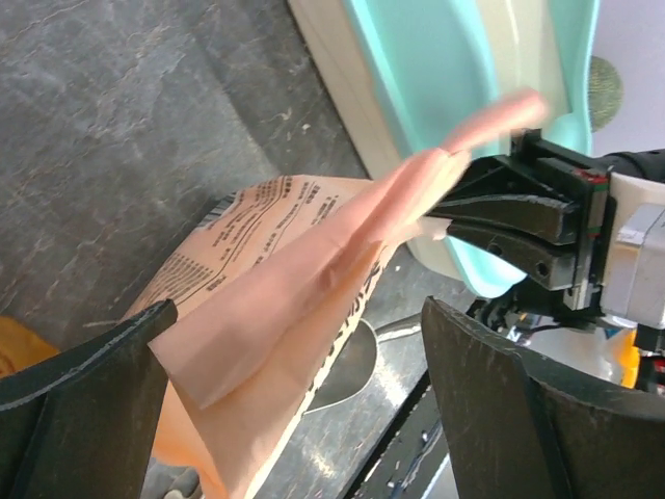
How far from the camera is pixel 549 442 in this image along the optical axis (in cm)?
7.5

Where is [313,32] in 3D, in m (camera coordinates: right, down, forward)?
(-0.017, -0.190, 0.392)

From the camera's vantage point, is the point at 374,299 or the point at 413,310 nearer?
the point at 374,299

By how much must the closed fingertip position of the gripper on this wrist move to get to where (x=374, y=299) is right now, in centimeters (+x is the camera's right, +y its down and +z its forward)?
(5.8, 3.8, 36.4)

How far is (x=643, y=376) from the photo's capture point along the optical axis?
1052mm

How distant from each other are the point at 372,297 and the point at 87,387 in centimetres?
43.8

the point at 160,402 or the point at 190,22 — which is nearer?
the point at 160,402

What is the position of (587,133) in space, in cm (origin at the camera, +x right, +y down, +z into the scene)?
(32.6, -14.9, 59.3)

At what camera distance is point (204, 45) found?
34.9 cm

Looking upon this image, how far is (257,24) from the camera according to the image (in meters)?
0.382

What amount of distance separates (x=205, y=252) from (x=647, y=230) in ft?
0.843

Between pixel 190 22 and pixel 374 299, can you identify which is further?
pixel 374 299

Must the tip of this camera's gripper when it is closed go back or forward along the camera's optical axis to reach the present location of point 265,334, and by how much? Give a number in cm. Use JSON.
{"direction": "back", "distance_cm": 3.0}

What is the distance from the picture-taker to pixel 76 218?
293 millimetres

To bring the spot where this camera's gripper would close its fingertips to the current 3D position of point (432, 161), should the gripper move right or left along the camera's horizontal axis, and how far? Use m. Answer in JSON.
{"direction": "right", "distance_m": 0.040}

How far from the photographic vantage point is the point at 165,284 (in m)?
0.314

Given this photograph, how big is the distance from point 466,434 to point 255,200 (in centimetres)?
26.9

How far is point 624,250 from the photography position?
0.190 metres

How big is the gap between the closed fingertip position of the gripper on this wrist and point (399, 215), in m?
0.045

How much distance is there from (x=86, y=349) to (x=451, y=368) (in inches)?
3.56

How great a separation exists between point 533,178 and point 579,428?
22.8cm

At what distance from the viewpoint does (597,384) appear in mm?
83

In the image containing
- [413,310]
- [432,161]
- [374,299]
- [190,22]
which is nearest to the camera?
[432,161]

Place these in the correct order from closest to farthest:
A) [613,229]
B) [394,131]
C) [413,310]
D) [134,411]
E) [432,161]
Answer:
[134,411] → [432,161] → [613,229] → [394,131] → [413,310]

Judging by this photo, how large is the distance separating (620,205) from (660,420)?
208 millimetres

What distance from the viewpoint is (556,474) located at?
73 mm

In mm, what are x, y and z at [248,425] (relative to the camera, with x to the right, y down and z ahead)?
(-22, 47, 118)
